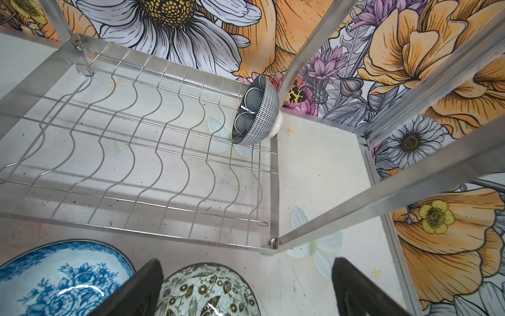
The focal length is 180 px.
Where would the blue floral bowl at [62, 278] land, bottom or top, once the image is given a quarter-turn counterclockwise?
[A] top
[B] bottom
B
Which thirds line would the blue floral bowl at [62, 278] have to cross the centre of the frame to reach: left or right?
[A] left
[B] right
B
